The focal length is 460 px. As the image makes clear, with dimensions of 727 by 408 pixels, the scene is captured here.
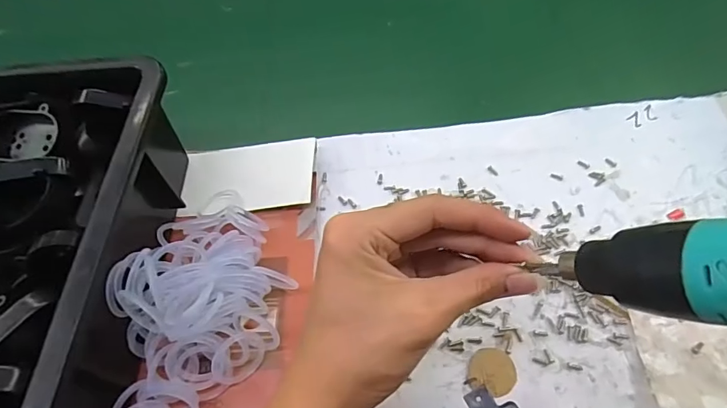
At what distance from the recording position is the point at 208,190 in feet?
1.178

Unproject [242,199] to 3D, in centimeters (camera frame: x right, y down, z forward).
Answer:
(-9.1, -0.4, 35.2)

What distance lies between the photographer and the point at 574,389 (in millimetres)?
275

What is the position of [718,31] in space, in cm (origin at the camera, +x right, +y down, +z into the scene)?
(92.7, -45.1, 117.0)

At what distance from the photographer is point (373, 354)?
0.642ft

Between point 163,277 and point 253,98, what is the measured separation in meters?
0.441

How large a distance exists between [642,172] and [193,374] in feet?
1.169

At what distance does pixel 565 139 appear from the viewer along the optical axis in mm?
378

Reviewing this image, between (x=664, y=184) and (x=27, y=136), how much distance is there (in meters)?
0.461

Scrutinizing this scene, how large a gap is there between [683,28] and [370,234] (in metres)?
1.394

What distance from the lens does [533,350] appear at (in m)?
0.288

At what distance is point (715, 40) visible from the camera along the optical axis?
118.4 centimetres

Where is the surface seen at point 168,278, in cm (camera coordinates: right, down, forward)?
(-11.3, 4.3, 26.9)

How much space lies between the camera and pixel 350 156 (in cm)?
37.8

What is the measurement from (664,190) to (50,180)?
0.426 metres

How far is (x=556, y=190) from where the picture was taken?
0.353 metres

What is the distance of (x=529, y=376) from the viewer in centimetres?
28.0

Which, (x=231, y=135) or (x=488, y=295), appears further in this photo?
(x=231, y=135)

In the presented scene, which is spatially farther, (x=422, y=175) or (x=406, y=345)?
(x=422, y=175)

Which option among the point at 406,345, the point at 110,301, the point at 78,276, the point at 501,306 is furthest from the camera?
the point at 501,306

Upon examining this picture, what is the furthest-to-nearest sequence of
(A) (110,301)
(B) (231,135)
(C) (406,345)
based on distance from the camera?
(B) (231,135) → (A) (110,301) → (C) (406,345)

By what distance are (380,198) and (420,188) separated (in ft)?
0.106

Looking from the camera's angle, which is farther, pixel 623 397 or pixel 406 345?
pixel 623 397
